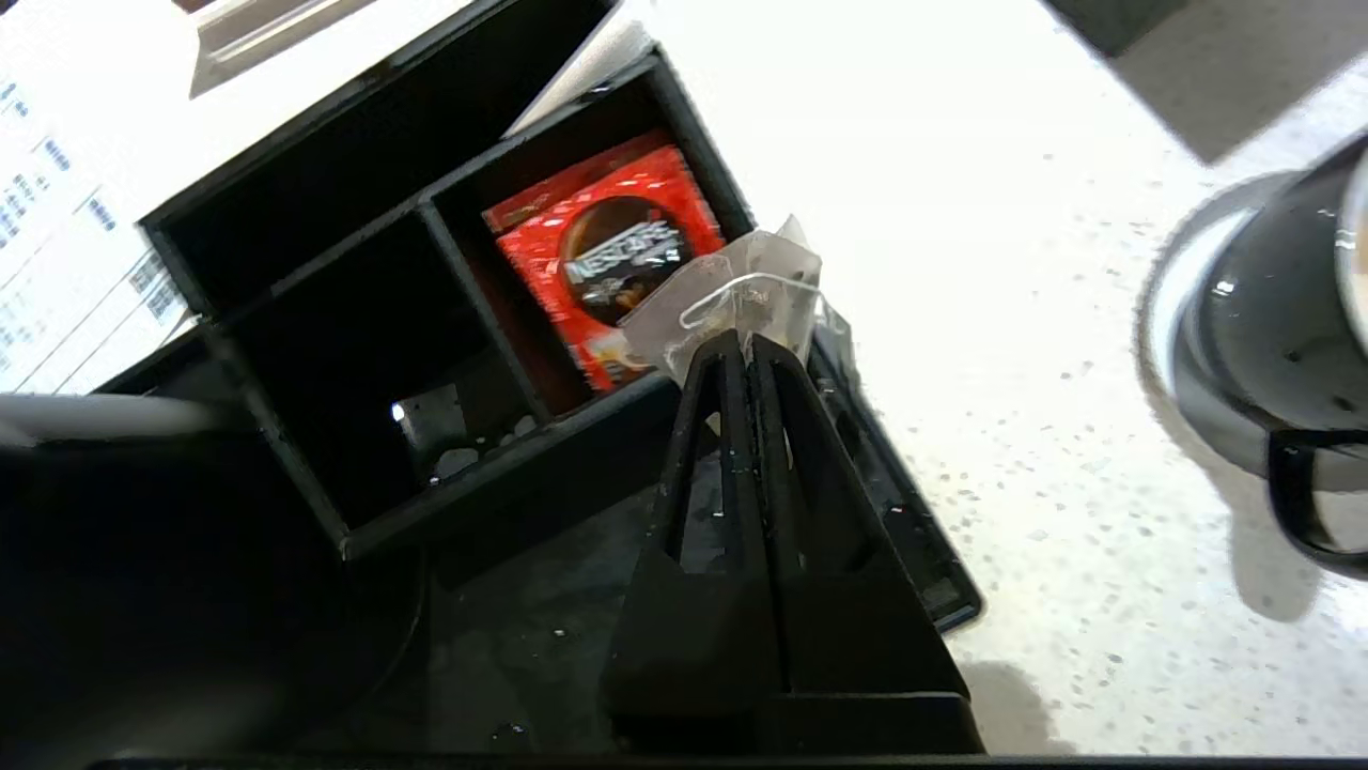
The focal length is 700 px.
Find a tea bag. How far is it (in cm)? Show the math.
Position in the image: (737, 298)
Edges: (643, 362), (820, 276)
Size in the image = √((820 − 643)² + (362 − 276)²) = 197 px
Physical size ≈ 4.3 cm
Distance from the camera = focal length × physical size / size in the image = 700 × 4.3 / 197 = 15.3 cm
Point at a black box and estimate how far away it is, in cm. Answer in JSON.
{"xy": [322, 321], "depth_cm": 23.1}
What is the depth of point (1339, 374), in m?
0.157
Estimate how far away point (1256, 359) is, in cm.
18.5
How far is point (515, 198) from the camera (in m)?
0.222
